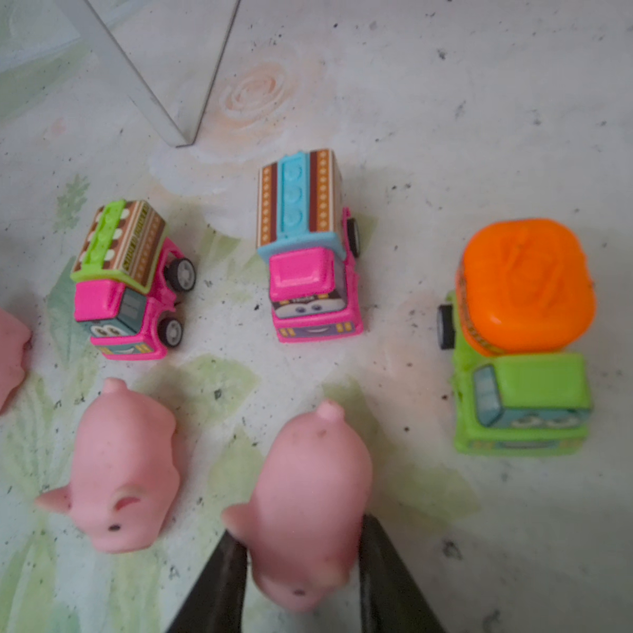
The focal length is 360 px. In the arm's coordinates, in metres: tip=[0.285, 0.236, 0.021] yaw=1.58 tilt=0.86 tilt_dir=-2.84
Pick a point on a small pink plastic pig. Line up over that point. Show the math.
Small pink plastic pig: pixel (296, 526)
Spot straight below the gripper: (299, 537)
Gap right in the image ~ 0.004 m
Gap up in the image ~ 0.005 m
Image right, in the arm's axes = (cos(yaw), sin(yaw)) = (cos(1.58), sin(1.58)) = (-0.009, 1.000)
Image up, in the arm's axes = (-sin(yaw), cos(yaw)) = (-1.000, -0.009)
Move = gap right * image right + gap up * image up = 0.004 * (-0.009, 1.000) + 0.005 * (-1.000, -0.009) = (-0.005, 0.004) m
Target = tip + move = (0.285, 0.236) + (-0.005, 0.004) = (0.280, 0.240) m
Length of the move = sqrt((-0.005)**2 + 0.004**2) = 0.006 m
Already lined up (within 0.02 m)? 0.006 < 0.02, so yes
